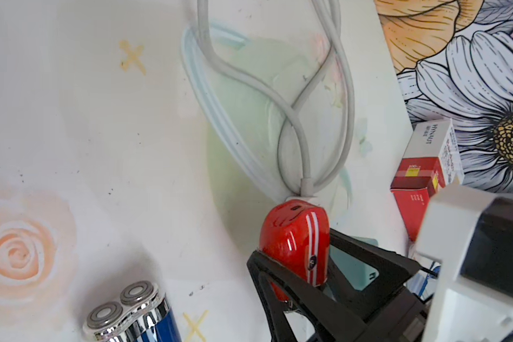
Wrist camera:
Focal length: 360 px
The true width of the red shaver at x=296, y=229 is 4.9 centimetres.
